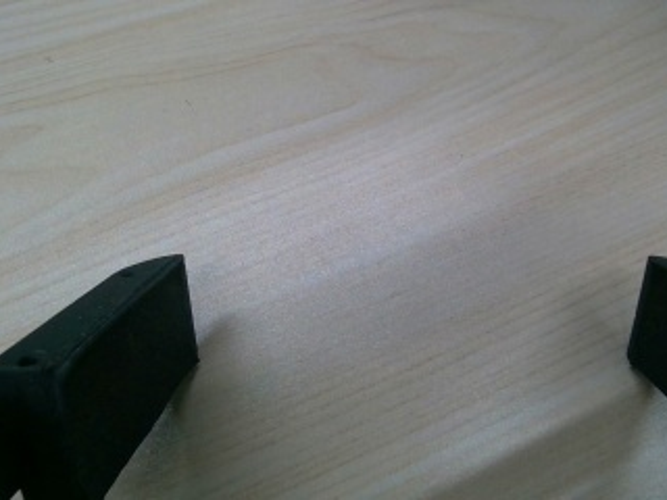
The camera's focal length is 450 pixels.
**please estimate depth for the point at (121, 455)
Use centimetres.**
6.8 centimetres.

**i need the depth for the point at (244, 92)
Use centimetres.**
11.3 centimetres.

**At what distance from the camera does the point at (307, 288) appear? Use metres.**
0.093 metres.

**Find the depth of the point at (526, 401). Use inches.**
3.2 inches.

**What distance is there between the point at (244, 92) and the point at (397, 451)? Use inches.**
3.5 inches.

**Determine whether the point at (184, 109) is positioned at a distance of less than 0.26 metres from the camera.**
Yes.

